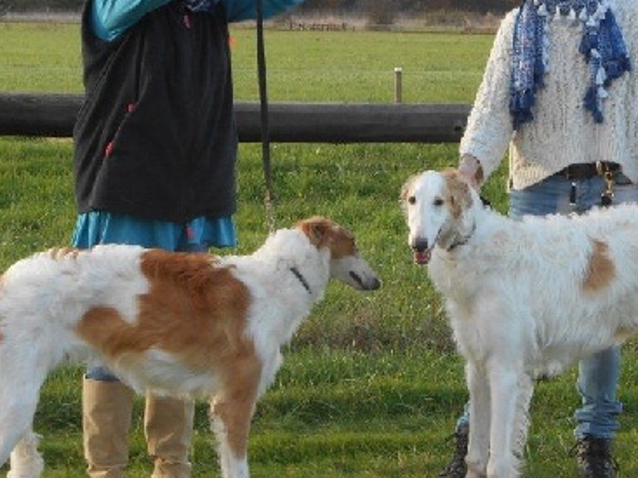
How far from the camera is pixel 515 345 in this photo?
667cm

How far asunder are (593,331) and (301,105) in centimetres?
372

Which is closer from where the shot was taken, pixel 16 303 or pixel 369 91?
pixel 16 303

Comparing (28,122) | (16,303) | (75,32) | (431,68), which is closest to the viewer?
(16,303)

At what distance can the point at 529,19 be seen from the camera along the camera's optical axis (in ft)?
23.3

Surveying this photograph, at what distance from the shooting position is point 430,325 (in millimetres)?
9859

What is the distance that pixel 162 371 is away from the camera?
252 inches

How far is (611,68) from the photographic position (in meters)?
6.91

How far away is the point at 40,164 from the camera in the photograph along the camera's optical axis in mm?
16189

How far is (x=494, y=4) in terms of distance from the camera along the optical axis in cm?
7203

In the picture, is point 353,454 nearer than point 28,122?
Yes

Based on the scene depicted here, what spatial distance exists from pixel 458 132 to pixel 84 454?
3.61 m

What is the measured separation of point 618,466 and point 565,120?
1.67 metres

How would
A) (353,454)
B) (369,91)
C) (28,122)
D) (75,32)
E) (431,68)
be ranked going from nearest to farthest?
(353,454)
(28,122)
(369,91)
(431,68)
(75,32)

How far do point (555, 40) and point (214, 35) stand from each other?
155 cm

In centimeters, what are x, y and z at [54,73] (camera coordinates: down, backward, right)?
(-342, -3261, -547)

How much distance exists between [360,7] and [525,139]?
211 ft

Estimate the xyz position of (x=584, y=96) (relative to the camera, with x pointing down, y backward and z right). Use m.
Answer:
(-0.65, -6.98, 1.21)

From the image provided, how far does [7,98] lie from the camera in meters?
9.73

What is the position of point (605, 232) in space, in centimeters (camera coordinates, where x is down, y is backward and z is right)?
(-3, -686, 128)

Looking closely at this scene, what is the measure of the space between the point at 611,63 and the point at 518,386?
4.95 ft

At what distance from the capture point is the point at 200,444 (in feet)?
26.4

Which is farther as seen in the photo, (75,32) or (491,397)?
(75,32)
